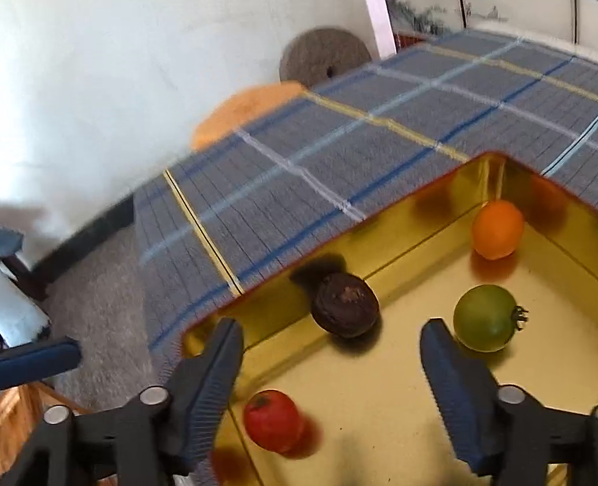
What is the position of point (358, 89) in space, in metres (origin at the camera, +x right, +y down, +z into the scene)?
(0.076, -0.204, 0.436)

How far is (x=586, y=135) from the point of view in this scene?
24.9cm

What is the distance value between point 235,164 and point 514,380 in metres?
0.347

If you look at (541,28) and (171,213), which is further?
(541,28)

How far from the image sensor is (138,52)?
4.079 ft

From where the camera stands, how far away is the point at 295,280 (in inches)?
8.03

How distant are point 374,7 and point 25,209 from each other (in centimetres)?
200.4

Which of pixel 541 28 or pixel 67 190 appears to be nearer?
pixel 541 28

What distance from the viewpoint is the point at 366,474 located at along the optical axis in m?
0.151

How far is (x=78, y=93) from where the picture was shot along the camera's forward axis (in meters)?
1.226

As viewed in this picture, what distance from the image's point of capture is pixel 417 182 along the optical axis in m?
0.281

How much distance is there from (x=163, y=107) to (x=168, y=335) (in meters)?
1.459

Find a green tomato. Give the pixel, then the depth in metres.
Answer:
[485,318], 0.155 metres

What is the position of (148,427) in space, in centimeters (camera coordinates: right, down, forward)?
(-3.4, 4.1, 6.7)

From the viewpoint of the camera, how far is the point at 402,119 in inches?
13.93

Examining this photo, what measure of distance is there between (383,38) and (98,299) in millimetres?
1857

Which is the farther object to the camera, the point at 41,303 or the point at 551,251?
the point at 41,303

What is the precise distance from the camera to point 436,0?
3.739ft
